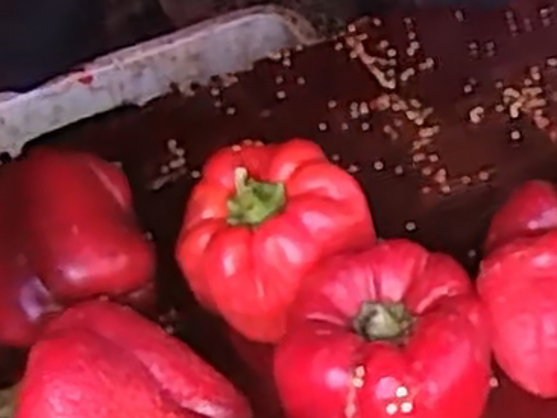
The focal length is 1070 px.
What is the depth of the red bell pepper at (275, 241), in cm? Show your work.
Edges: (331, 159), (196, 298)
Physical span ≈ 9.0 cm
Span in the image = √((331 − 196)² + (298 − 159)²) = 194 px
Depth = focal length × physical span / span in the image = 1070 × 9.0 / 194 = 49.6 cm
